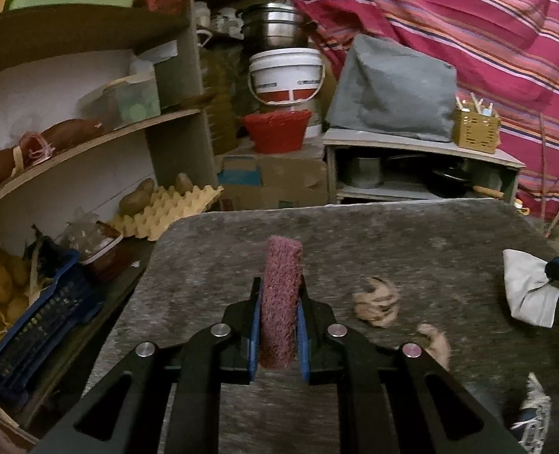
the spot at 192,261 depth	13.4 inches.
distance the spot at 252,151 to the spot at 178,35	18.7 inches.
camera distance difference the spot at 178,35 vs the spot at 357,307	11.5 inches.
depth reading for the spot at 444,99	23.7 inches.
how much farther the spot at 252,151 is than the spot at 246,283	19.6 inches.
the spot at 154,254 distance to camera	14.7 inches.
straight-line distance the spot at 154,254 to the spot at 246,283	7.5 inches.
